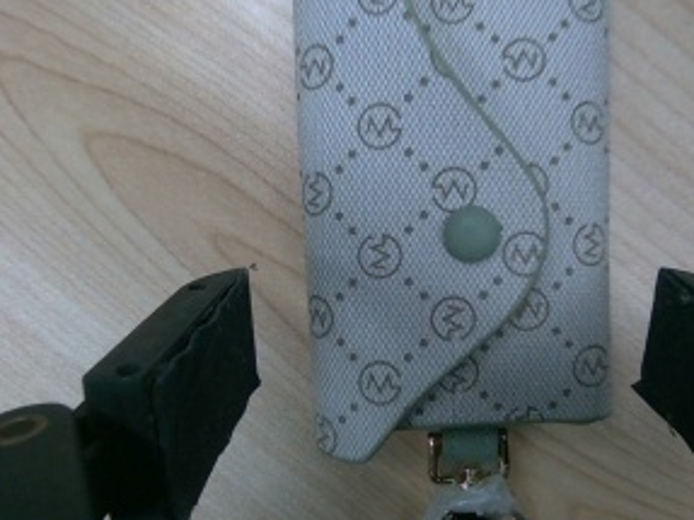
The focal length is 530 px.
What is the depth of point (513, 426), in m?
0.127
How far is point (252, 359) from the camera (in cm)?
9.5
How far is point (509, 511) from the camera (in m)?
0.122
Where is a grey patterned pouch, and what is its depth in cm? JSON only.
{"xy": [475, 194], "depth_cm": 10.0}
